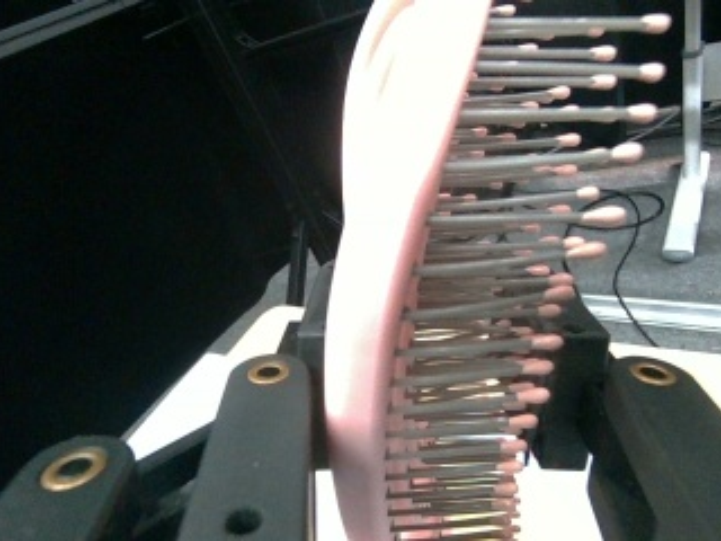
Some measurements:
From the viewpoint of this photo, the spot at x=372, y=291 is 0.063 metres away.
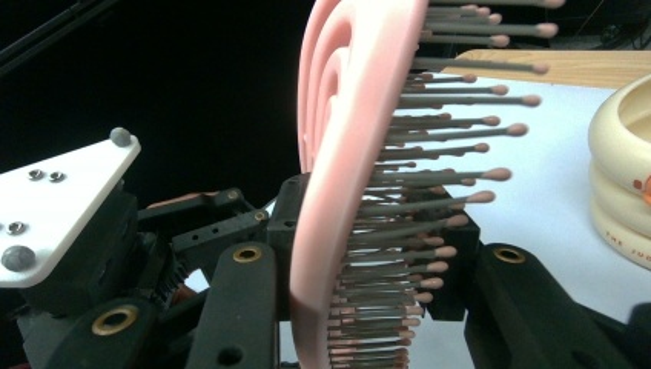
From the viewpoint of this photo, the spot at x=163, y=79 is 0.927 metres away.
